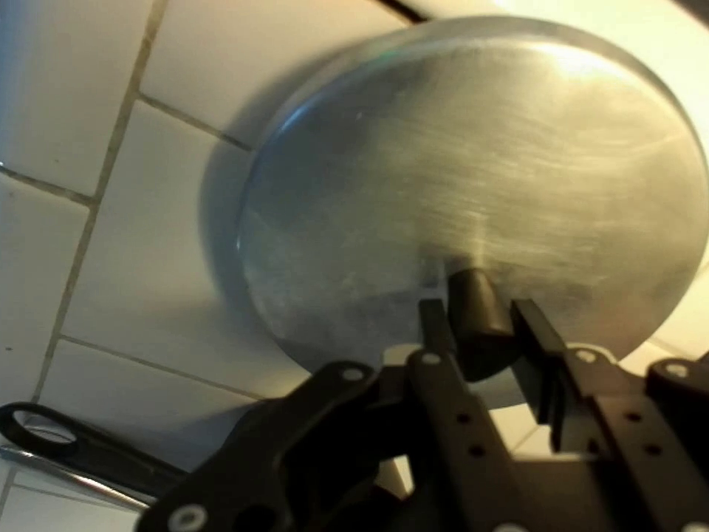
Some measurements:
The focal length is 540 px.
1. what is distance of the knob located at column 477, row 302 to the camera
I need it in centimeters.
15.7 centimetres
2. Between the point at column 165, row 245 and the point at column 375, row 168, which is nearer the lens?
the point at column 375, row 168
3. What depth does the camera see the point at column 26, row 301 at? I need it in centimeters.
21.9 centimetres
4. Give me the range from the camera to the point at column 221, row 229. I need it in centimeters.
20.2 centimetres
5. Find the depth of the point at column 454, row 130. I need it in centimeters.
14.4 centimetres
